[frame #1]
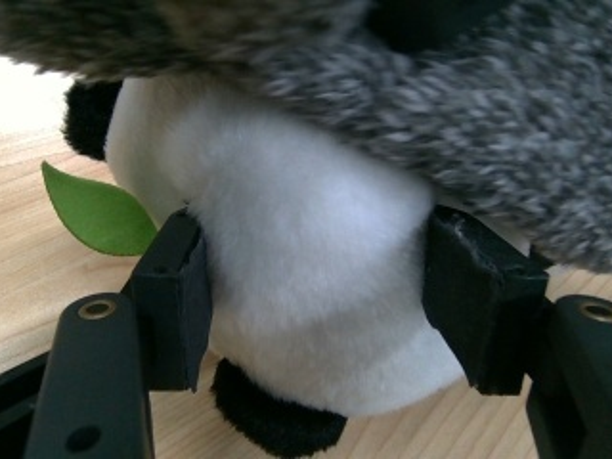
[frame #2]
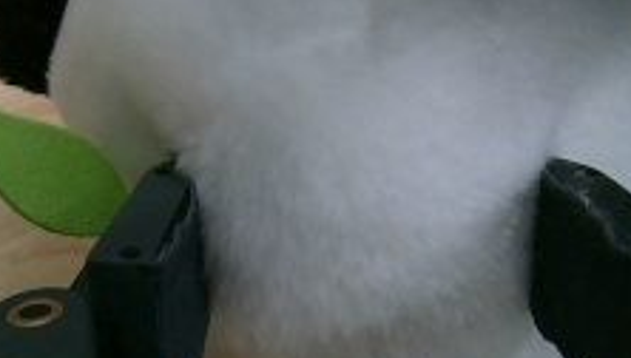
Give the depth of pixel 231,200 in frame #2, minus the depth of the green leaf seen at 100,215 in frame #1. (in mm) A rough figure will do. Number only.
-20
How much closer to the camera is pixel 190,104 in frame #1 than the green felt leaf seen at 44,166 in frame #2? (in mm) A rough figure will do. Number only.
39
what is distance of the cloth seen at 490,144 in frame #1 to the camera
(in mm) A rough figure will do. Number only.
83
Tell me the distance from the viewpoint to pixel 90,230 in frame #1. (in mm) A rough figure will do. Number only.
109
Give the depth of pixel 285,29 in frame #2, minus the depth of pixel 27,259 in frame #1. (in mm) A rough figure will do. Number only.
-59
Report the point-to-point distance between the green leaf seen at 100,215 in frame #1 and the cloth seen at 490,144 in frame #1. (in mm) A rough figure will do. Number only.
97
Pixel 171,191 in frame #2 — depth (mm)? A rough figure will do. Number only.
89
